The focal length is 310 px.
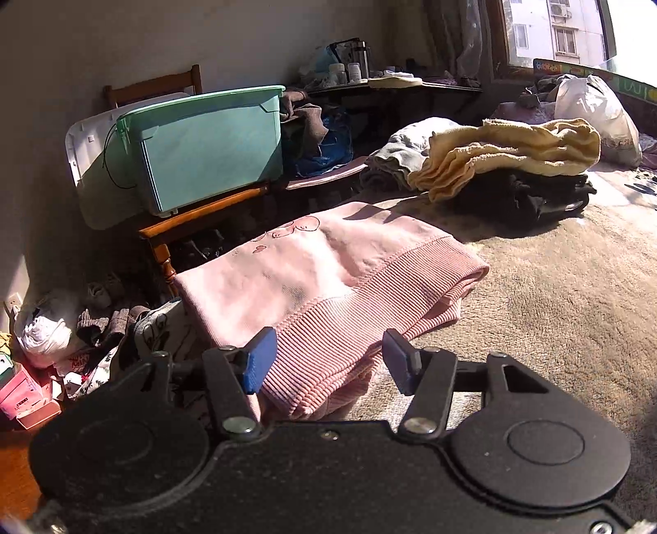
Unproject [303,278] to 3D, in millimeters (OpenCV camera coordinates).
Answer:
(-18, 9, 209)

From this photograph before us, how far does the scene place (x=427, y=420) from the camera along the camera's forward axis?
6.2 centimetres

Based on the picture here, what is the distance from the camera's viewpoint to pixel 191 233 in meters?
0.796

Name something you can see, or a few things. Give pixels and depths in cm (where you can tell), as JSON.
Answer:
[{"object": "yellow towel", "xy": [513, 152], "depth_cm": 27.8}, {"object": "folded pink sweatshirt", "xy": [329, 284], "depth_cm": 20.5}, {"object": "floor", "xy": [15, 472]}, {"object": "teal bin", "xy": [205, 144], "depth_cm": 74.8}, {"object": "bed blanket", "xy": [554, 288], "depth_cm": 19.3}]

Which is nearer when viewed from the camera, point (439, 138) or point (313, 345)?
point (313, 345)

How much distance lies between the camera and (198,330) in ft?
0.657

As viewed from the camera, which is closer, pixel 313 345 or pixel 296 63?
pixel 313 345

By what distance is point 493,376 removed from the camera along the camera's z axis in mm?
78

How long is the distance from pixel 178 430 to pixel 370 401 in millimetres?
113

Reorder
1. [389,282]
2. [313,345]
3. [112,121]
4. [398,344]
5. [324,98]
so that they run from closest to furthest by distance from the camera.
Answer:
1. [398,344]
2. [313,345]
3. [389,282]
4. [112,121]
5. [324,98]

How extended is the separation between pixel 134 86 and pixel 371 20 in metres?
1.551

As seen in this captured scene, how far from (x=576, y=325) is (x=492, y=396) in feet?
0.506

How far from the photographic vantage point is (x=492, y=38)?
123.5cm

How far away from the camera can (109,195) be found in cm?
81.4

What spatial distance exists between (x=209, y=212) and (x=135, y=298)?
393 millimetres

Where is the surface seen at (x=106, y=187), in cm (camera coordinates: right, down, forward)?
(-75.2, -25.9, 80.2)

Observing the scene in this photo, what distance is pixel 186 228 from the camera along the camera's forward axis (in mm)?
781

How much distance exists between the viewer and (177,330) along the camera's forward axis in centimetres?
22.3
